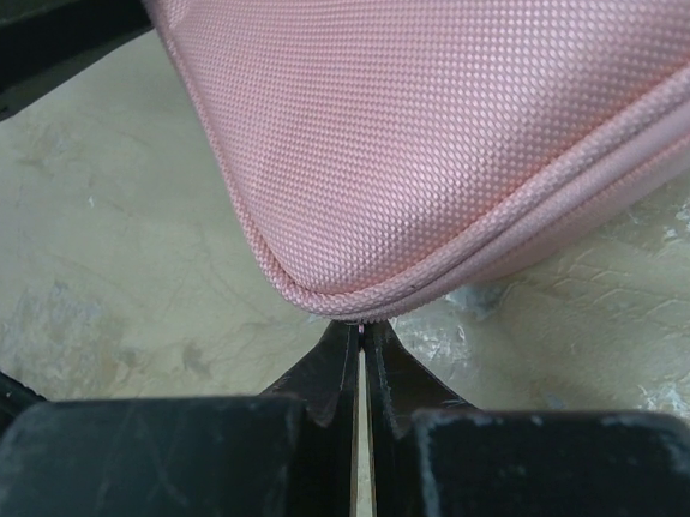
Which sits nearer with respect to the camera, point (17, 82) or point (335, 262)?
point (335, 262)

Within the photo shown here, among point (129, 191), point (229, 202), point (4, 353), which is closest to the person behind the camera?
point (229, 202)

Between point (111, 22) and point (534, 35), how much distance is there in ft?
0.452

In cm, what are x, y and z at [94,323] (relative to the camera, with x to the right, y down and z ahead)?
(-16.2, 4.2, 31.1)

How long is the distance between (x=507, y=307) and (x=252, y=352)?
130mm

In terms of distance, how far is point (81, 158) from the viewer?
32.2 cm

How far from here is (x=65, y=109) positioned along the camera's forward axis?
1.093ft

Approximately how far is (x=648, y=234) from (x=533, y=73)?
4.03 inches

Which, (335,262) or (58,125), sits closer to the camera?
(335,262)

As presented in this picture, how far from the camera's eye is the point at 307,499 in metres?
0.045

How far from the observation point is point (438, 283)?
9.6cm

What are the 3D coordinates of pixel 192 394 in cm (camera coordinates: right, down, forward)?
(-8.4, 7.5, 26.3)

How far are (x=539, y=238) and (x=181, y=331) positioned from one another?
0.728 feet

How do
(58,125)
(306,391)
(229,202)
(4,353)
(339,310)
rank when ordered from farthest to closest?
(4,353), (58,125), (229,202), (339,310), (306,391)

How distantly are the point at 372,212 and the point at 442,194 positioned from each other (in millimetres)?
14

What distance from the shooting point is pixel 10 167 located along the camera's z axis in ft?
1.213

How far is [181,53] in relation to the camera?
0.444 ft

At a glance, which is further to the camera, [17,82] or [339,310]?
[17,82]

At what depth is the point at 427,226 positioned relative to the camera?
0.091m

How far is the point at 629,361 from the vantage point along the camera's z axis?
15.6 cm

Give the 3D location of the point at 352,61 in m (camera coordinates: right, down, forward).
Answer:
(0.002, -0.043, 0.102)

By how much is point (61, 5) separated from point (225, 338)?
16.2cm

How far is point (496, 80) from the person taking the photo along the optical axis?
8.5 cm
